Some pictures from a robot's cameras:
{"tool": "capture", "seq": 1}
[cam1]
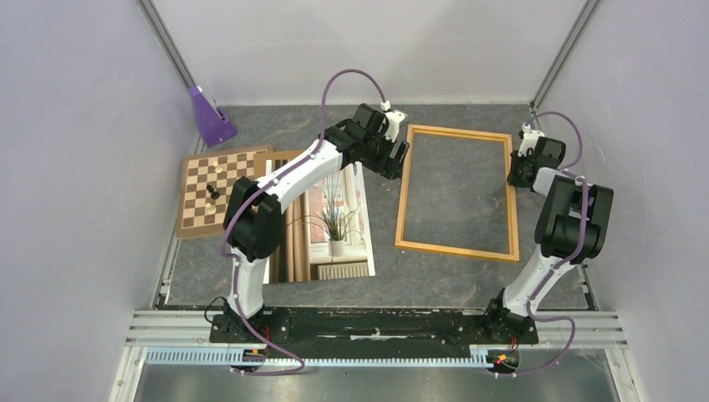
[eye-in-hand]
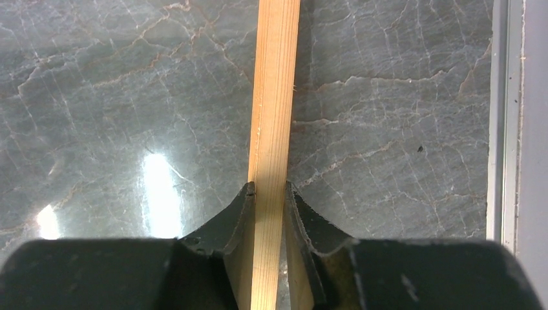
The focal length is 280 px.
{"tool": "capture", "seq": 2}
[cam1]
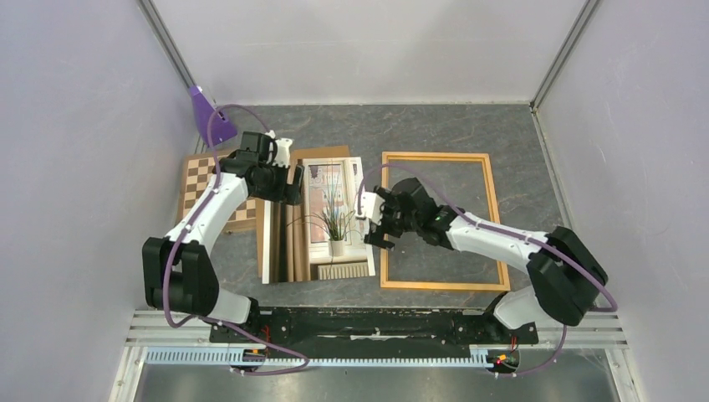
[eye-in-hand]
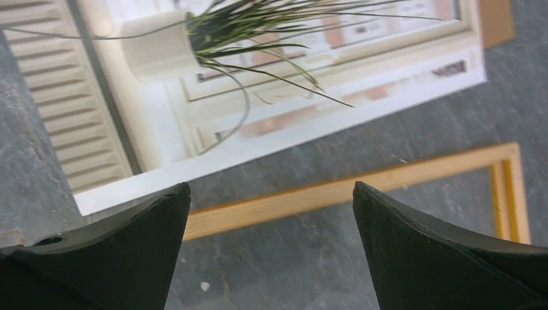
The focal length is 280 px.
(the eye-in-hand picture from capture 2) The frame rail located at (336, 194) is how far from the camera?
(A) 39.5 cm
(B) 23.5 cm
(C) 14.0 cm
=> B
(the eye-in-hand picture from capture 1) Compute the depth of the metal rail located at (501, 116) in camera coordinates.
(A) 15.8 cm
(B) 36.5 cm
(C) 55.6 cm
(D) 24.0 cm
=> A
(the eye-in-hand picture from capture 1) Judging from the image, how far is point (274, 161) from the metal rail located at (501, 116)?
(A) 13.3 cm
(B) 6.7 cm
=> A
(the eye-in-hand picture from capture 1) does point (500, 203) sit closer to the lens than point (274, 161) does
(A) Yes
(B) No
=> B
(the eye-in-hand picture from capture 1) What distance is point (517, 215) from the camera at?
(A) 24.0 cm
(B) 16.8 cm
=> B
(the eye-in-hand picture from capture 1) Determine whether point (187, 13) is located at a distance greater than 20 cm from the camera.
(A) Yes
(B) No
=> B
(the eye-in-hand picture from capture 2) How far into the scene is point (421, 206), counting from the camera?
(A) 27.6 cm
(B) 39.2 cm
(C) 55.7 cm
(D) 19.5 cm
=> A
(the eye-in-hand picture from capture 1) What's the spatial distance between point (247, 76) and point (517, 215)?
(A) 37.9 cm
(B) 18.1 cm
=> B
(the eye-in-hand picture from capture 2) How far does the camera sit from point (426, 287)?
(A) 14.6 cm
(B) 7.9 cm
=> B
